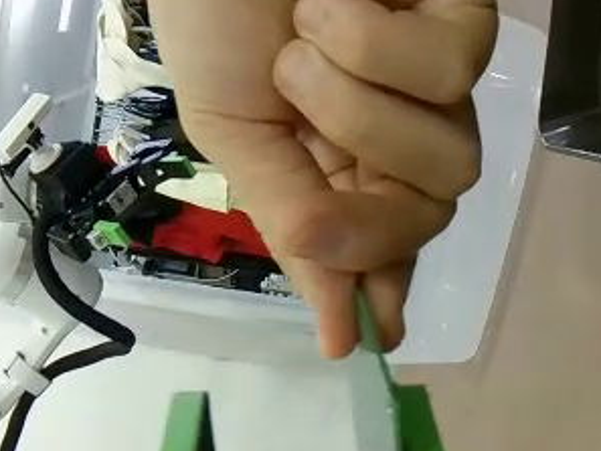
What's the distance from my viewpoint to point 310,174 in cm? Leave out the unit.
19
Pick the nearer of point 577,203 and point 302,439.
point 577,203
Where along the depth axis is point 134,23, counting from the camera in cm? Leave out the unit.
175
What distance separates point 253,59 from the camera in cm? Leave out the unit.
19
Which lies at a shorter distance from the camera: point 504,290 or point 409,379?
point 504,290
Any idea how far point 310,174 is from point 253,59 in cm? Leave out the unit.
3
how far point 504,290 from point 409,379
(in cm) Leave out the unit.
26
